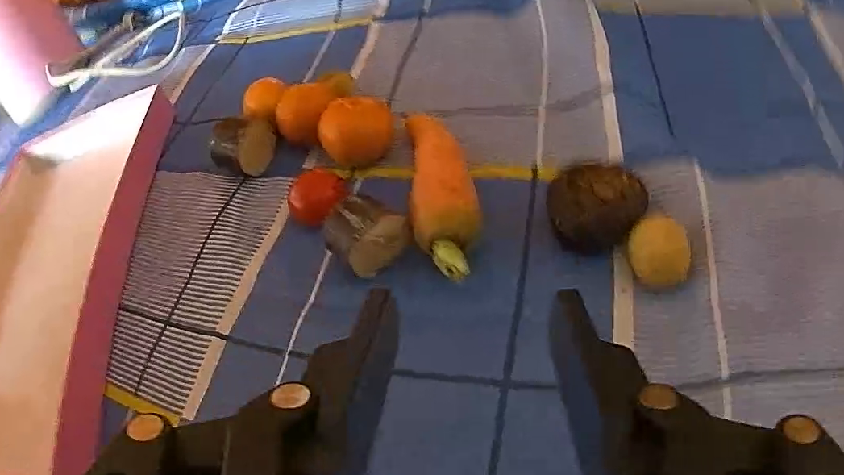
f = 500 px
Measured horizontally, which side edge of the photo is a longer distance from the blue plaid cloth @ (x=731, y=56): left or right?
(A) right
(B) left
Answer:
(B)
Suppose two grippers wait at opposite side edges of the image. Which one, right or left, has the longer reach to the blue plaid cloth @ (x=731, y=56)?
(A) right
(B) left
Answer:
(B)
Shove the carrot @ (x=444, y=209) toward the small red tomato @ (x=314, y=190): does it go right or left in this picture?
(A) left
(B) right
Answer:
(A)
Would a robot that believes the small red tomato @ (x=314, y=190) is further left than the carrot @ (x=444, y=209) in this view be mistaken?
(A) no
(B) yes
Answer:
(A)
